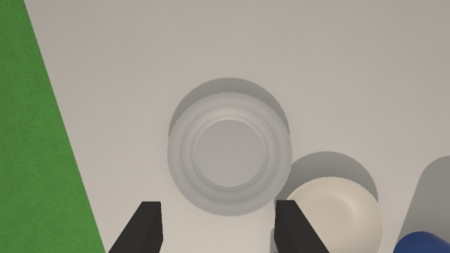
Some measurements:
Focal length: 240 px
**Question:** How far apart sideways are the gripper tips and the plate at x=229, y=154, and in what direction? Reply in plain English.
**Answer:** The side offset from the fingertips to the plate at x=229, y=154 works out to 1.4 centimeters to the right.

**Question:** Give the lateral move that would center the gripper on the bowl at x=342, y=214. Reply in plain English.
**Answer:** The off-center distance of the bowl at x=342, y=214 from the gripper centerline is 16.0 centimeters to the right.

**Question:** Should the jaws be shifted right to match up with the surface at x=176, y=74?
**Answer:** Nope.

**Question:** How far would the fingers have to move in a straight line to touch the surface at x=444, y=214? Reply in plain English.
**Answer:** The surface at x=444, y=214 sits 36.3 centimeters from the gripper's fingertips.

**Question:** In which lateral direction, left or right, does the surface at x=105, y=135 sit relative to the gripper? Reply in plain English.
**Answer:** To center on the surface at x=105, y=135, the arm must translate left.

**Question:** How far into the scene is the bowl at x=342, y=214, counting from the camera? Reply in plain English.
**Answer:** From the lens, the bowl at x=342, y=214 is about 31.7 centimeters away.

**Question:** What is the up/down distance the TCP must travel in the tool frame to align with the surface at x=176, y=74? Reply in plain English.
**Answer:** On the wrist cam picture, the surface at x=176, y=74 is away from where the fingers aim, vertically, by 5.6 centimeters up.

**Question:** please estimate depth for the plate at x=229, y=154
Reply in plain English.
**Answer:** The distance from the camera to the plate at x=229, y=154 comes out to 31.8 centimeters.

